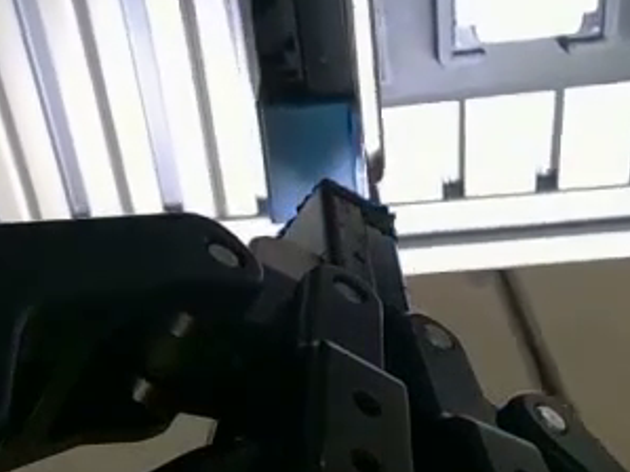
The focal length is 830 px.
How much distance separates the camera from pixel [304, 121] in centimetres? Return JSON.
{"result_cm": 16.8}

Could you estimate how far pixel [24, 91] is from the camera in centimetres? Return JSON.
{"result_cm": 33.1}

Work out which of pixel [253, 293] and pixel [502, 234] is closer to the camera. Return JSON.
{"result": "pixel [253, 293]"}

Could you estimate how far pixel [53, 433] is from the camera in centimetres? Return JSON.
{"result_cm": 9.2}

